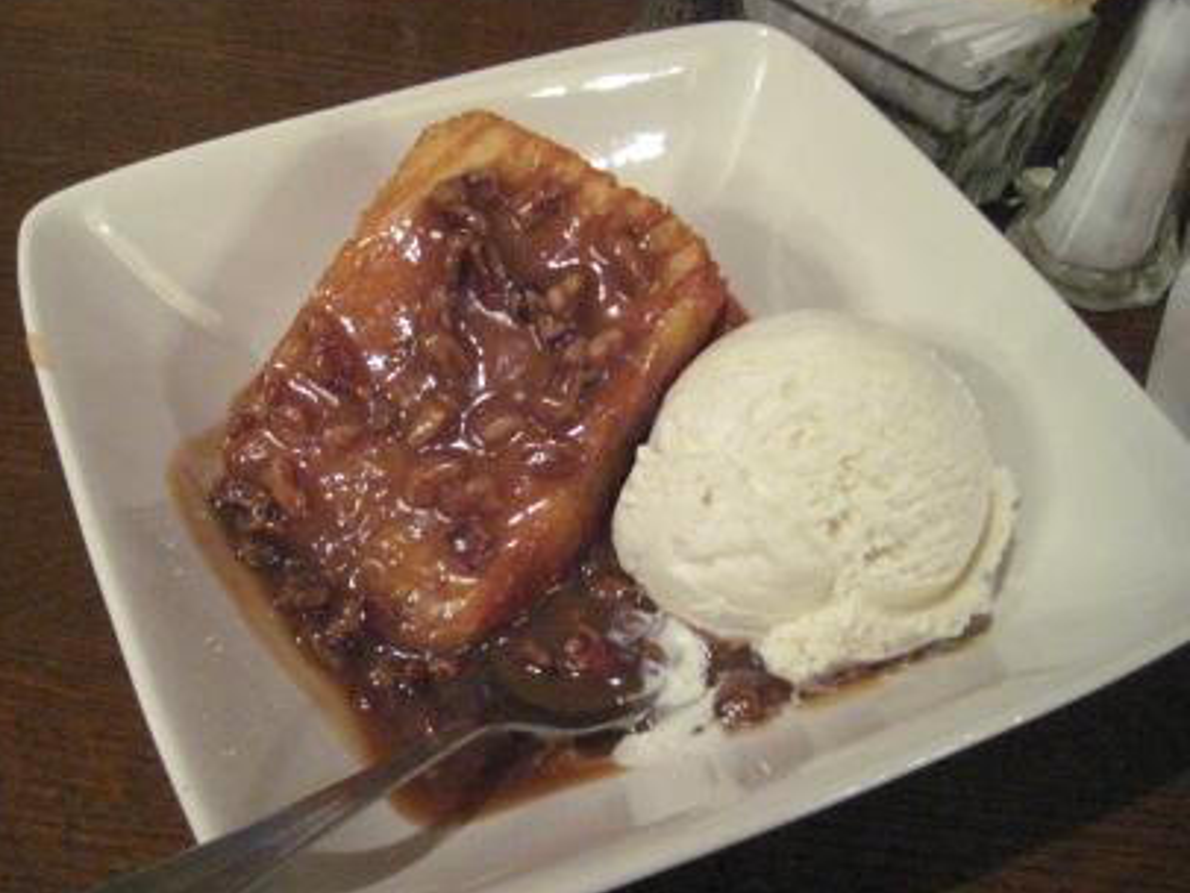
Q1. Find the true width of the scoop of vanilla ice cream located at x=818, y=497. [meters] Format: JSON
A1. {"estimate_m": 0.083}

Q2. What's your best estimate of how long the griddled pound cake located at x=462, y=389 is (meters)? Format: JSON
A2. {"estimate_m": 0.127}

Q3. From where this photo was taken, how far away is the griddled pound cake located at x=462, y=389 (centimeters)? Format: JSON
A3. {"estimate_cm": 44.4}

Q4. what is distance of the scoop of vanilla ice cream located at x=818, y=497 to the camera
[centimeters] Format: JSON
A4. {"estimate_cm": 41.6}

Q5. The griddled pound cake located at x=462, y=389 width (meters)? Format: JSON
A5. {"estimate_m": 0.086}

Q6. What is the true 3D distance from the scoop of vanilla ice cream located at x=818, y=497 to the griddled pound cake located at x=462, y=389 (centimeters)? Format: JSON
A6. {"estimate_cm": 8.8}

